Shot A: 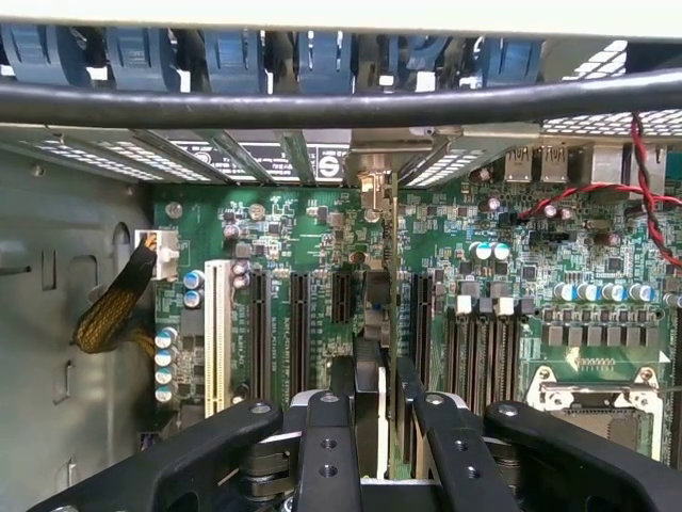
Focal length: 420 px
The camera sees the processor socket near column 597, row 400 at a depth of 0.220 meters.
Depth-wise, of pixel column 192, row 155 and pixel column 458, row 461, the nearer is pixel column 458, row 461.
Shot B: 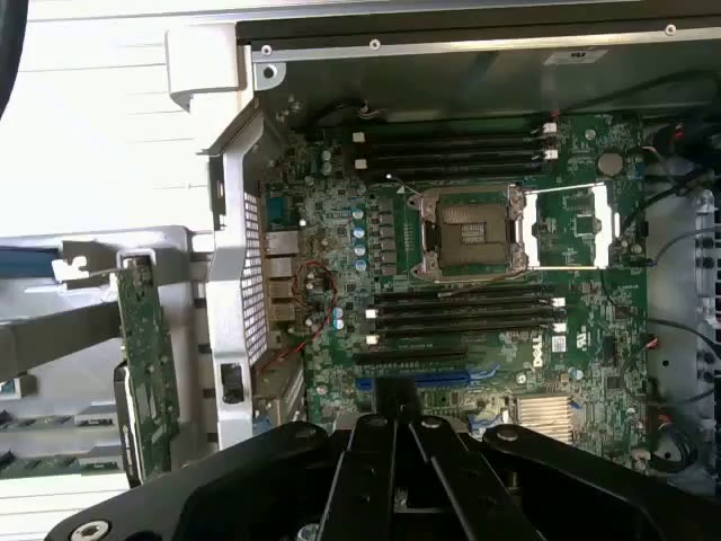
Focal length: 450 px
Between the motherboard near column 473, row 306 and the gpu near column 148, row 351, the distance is 0.250 meters.
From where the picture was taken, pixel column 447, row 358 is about 0.357 meters away.
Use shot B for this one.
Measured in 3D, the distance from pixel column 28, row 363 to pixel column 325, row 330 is 0.197 meters.
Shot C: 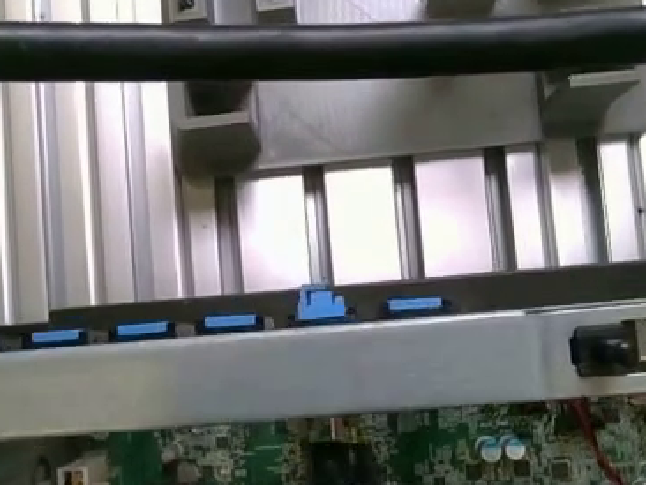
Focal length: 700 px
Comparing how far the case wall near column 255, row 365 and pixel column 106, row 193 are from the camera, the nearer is the case wall near column 255, row 365.
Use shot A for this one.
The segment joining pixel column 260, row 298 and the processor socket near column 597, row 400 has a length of 0.185 meters.
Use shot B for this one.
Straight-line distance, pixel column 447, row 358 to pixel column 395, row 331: 0.047 meters.
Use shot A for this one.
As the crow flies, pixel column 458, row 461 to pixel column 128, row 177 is 0.174 meters.
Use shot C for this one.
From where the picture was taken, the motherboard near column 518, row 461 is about 0.272 meters away.
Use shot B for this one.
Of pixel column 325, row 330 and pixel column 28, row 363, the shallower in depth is pixel column 28, row 363.
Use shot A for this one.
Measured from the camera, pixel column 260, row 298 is 0.212 meters away.
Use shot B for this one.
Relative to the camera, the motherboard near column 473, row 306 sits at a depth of 0.356 meters.
